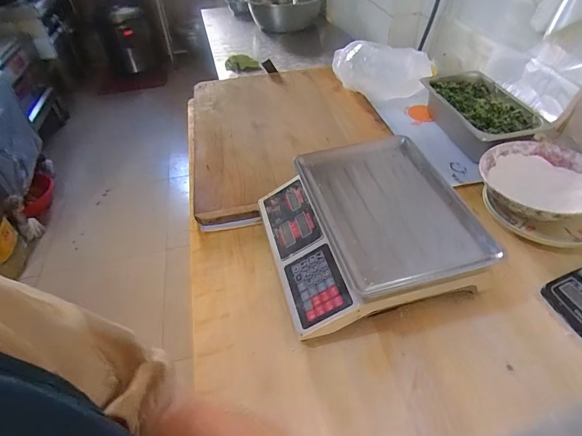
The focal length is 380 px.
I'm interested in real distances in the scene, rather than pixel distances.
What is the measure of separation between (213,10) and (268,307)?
5.063 ft

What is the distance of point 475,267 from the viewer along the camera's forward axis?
0.530 m

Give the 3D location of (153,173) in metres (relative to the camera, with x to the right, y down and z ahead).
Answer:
(-0.731, -0.237, 1.999)

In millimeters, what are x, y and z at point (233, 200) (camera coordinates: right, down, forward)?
(-121, -36, 795)

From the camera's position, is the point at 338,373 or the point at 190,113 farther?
the point at 190,113

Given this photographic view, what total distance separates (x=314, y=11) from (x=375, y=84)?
31.31 inches

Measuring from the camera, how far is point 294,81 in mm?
1135

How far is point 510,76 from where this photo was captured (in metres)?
0.978

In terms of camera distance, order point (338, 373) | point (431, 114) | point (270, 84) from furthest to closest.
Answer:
point (270, 84), point (431, 114), point (338, 373)

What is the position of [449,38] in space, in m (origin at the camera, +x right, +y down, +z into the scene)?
(0.468, -0.531, 1.115)

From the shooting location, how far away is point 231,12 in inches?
65.55

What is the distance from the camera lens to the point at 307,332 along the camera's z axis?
0.554 m

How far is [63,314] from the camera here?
0.880 ft

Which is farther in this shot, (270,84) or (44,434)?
(270,84)

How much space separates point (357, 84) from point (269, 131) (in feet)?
0.955

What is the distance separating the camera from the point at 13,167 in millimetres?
1537

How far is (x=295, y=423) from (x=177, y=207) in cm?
155.1

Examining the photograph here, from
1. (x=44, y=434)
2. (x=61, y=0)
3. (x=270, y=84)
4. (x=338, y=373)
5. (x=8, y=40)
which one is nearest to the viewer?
(x=44, y=434)

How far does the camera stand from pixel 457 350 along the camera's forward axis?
542 mm

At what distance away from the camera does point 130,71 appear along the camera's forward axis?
2430 mm

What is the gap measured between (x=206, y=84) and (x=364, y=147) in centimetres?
64.3

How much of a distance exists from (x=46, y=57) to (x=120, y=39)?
42.3 centimetres

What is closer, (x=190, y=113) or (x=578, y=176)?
(x=578, y=176)
